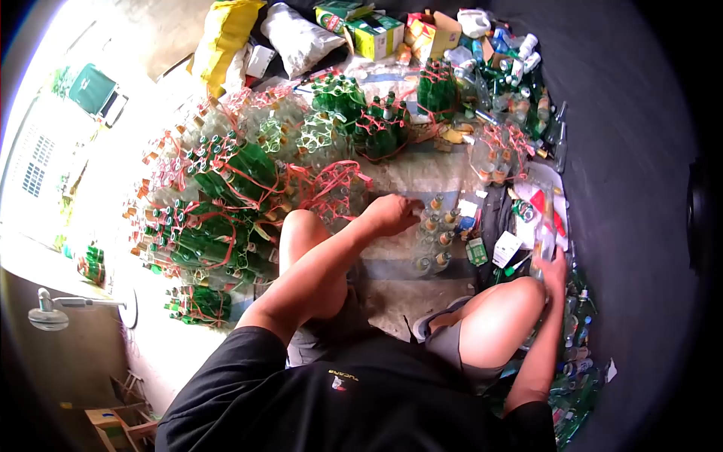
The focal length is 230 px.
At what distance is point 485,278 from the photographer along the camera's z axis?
0.81 metres

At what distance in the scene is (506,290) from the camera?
39.4 centimetres

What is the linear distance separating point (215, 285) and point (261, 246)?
0.927ft

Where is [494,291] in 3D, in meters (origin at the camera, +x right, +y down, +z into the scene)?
(0.327, 0.171, 0.438)

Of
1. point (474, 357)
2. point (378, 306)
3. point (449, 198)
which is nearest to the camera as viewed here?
point (474, 357)

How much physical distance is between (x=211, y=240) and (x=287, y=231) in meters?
0.33

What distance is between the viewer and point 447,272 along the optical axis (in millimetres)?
844

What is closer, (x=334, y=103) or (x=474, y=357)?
(x=474, y=357)

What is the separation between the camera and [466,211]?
90.8cm

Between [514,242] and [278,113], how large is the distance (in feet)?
4.14

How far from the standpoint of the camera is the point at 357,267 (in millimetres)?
857

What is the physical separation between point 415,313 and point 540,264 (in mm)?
509

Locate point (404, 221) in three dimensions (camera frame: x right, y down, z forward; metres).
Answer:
(0.110, 0.010, 0.473)

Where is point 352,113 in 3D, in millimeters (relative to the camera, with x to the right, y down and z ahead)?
(3, -479, 1001)

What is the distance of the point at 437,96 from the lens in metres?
0.91

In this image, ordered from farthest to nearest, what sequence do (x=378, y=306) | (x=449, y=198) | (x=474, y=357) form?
1. (x=449, y=198)
2. (x=378, y=306)
3. (x=474, y=357)

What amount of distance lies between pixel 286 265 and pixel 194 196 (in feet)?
1.57

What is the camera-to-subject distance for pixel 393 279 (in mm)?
886

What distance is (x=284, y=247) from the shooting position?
46.7 centimetres

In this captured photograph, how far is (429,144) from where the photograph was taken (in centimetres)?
100.6

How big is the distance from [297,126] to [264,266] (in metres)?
0.71

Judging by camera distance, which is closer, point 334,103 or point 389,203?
point 389,203
